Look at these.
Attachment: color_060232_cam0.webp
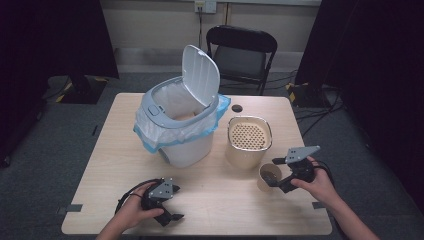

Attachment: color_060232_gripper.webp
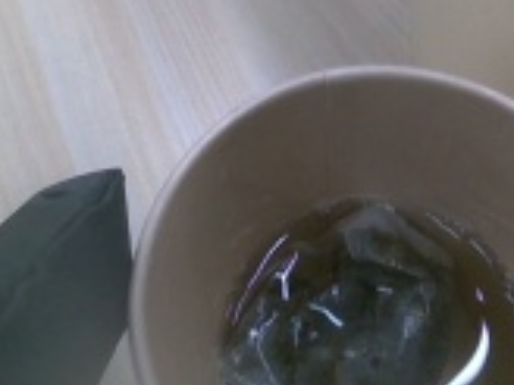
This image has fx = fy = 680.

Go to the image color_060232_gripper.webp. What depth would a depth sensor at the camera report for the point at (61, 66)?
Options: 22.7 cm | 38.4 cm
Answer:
22.7 cm
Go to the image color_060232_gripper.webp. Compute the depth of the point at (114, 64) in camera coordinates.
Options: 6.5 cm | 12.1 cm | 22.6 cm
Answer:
22.6 cm
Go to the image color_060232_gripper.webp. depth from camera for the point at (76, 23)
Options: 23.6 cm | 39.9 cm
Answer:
23.6 cm
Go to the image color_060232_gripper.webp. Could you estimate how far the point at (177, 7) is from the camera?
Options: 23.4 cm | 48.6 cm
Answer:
23.4 cm
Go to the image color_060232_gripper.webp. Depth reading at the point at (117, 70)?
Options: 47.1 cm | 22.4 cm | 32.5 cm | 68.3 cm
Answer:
22.4 cm
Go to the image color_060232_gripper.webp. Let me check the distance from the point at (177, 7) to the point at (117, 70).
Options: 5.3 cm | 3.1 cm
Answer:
3.1 cm
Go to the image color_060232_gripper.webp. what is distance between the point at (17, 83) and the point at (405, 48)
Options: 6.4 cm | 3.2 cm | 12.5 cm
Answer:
12.5 cm
